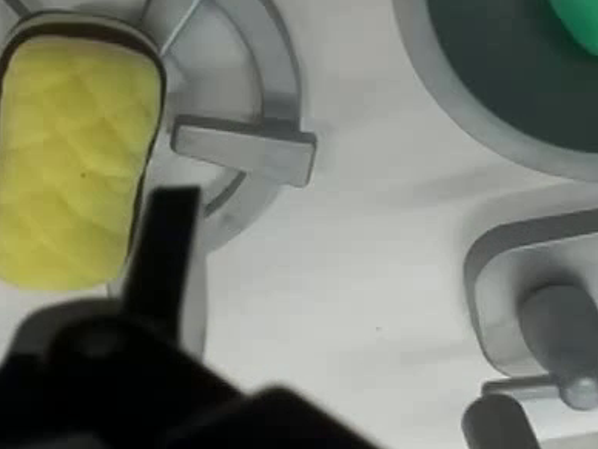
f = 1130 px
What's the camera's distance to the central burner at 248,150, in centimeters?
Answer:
It's 38.1 centimeters away.
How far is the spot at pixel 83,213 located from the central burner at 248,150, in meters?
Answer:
roughly 0.060 meters
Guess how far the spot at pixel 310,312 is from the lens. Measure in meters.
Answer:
Maybe 0.441 meters.
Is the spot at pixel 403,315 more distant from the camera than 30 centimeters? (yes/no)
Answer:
Yes.
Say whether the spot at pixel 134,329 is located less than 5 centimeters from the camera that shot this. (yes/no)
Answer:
No.
